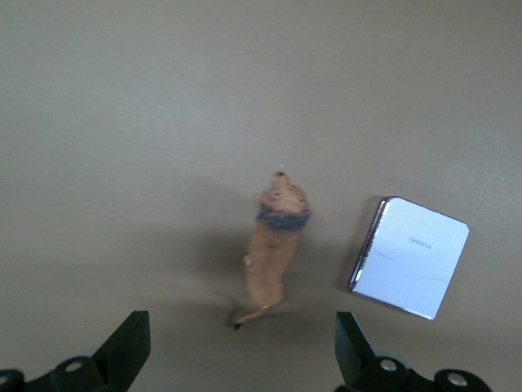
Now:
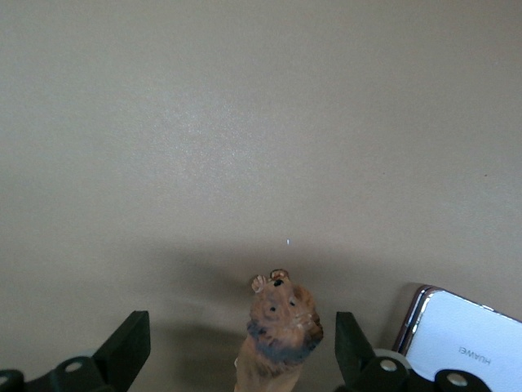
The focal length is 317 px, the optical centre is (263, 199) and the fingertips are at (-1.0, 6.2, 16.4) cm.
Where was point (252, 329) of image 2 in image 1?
[262, 211]
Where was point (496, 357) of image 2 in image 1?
[435, 243]
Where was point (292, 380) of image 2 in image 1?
[291, 250]
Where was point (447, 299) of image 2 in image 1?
[401, 203]
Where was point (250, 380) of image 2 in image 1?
[261, 254]
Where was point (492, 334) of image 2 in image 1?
[432, 227]
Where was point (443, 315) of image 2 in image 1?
[398, 215]
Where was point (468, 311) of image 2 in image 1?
[416, 211]
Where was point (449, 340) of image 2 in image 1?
[402, 233]
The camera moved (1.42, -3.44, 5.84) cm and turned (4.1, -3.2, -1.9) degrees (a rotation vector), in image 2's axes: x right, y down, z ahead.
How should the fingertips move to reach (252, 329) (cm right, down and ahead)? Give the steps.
In image 1: (262, 211)
Lens distortion: small
Without the rotation = (262, 211) rotated by (-4.1, 3.2, 1.9) degrees = (279, 234)
Shift in y = 234 − 329 = -95 px
Pixels from centre = 234 − 199 = 35 px
Depth = (focal length × move down − pixels from centre × move ahead) ÷ shift = (317 × (-3.44) − 35 × 5.84) ÷ (-95) = (-1090.48 − 204.4) ÷ (-95) = -1294.88 ÷ (-95) = 13.6 cm
Right of the camera = (x − centre x) × depth ÷ focal length = (252 − 263) × 13.6 ÷ 317 = -0.5 cm
Down from the camera = (y − centre y) × depth ÷ focal length = (329 − 199) × 13.6 ÷ 317 = 5.6 cm
From the fingertips = (right, down, depth) − fingertips = (-0.5, 5.6, 13.6) − (-1.0, 6.2, 16.4) = (0.5, -0.6, -2.8) cm
Between the fingers? maybe
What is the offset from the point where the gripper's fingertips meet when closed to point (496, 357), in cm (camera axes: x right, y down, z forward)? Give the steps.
In image 1: (435, 243)
Lens distortion: small
Without the rotation = (435, 243) rotated by (-4.1, 3.2, 1.9) degrees = (459, 275)
Shift in y = 275 − 357 = -82 px
Pixels from centre = 275 − 199 = 76 px
Depth = (focal length × move down − pixels from centre × move ahead) ÷ shift = (317 × (-3.44) − 76 × 5.84) ÷ (-82) = (-1090.48 − 443.84) ÷ (-82) = -1534.32 ÷ (-82) = 18.7 cm
Right of the camera ≈ 13.9 cm
Down from the camera ≈ 9.4 cm
From the fingertips = (right, down, depth) − fingertips = (13.9, 9.4, 18.7) − (-1.0, 6.2, 16.4) = (14.9, 3.2, 2.3) cm
Between the fingers? no
